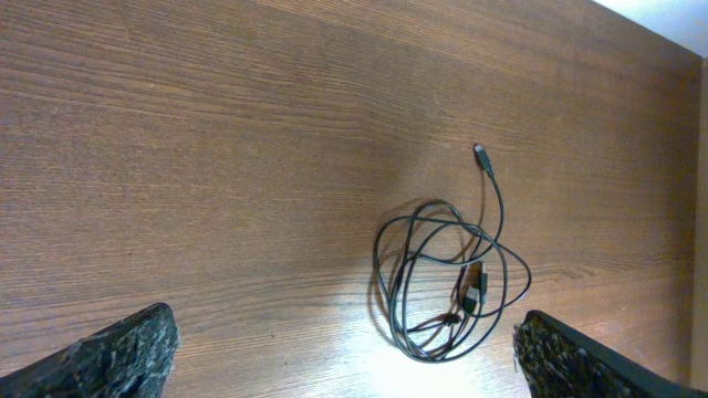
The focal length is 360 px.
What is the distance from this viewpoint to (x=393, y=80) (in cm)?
37.1

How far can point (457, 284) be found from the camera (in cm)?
42.0

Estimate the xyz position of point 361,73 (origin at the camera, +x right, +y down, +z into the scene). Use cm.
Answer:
(0.6, -12.4, 35.3)

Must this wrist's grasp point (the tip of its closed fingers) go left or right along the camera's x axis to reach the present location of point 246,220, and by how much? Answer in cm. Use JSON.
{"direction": "left", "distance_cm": 9.1}

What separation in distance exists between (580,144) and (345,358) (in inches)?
18.02

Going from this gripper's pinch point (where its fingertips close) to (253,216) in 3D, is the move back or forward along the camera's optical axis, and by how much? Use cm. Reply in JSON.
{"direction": "forward", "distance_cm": 21.1}

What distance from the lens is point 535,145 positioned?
48.2 centimetres

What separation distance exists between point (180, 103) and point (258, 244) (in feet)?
0.423

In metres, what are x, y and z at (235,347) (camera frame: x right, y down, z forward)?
(-0.101, 0.125, 0.301)

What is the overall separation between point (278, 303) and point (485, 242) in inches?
10.28

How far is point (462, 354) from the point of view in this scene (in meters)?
0.423

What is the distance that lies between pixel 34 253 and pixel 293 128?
0.206 meters

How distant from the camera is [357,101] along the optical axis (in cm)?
35.2

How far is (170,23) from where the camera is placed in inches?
10.78

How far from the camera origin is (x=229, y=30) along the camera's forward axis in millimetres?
294

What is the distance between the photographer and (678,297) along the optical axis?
701mm

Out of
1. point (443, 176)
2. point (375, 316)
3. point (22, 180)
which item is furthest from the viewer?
point (443, 176)

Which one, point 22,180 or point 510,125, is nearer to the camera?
point 22,180

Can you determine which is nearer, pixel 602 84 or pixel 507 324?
pixel 507 324

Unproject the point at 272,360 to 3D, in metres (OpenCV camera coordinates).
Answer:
(-0.073, 0.143, 0.316)

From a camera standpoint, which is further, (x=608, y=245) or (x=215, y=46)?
(x=608, y=245)

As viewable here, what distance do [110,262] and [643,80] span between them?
811 mm

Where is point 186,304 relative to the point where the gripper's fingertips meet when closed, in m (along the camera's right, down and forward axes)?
(-0.132, 0.049, 0.187)

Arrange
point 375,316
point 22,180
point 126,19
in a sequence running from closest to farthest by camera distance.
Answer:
1. point 22,180
2. point 126,19
3. point 375,316

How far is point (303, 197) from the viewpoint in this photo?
0.328 meters

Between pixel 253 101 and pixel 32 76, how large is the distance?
14.5 centimetres

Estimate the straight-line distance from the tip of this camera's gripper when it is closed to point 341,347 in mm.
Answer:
277
